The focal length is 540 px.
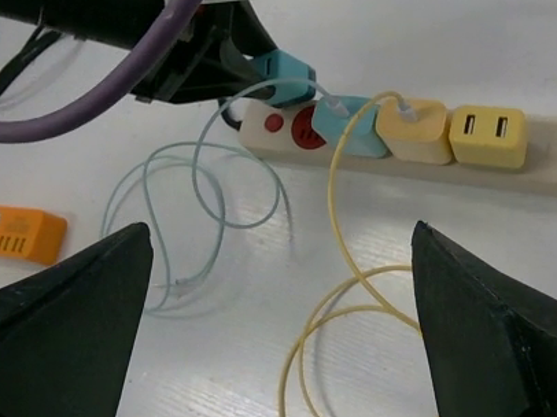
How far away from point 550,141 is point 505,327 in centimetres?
29.1

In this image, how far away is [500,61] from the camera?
0.394 metres

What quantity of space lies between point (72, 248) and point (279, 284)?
0.228 m

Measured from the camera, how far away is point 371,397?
36.5 centimetres

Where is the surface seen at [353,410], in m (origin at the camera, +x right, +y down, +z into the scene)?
(0.050, 0.135, 0.367)

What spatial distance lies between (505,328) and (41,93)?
0.647m

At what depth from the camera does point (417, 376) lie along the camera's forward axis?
35.5 cm

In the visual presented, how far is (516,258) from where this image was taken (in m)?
0.349

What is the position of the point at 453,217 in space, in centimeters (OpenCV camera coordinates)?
(12.3, 0.6, 37.5)

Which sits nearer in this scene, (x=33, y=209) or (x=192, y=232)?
(x=192, y=232)

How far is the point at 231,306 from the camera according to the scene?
43.2cm

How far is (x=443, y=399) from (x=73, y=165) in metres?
0.518

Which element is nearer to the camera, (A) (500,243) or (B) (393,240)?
(A) (500,243)

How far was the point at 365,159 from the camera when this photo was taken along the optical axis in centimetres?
40.5

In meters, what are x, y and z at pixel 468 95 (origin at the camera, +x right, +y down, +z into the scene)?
(0.144, -0.086, 0.397)

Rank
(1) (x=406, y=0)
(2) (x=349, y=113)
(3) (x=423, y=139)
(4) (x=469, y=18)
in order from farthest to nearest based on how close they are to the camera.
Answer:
(1) (x=406, y=0) > (4) (x=469, y=18) > (2) (x=349, y=113) > (3) (x=423, y=139)

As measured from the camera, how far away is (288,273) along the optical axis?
41.9cm

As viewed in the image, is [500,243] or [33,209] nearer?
[500,243]

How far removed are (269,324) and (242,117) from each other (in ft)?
0.608

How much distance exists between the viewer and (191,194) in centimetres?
48.5

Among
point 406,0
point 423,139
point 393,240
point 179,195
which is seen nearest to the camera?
point 423,139

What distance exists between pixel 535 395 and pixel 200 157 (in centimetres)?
44.2

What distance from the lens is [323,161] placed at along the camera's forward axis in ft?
1.380
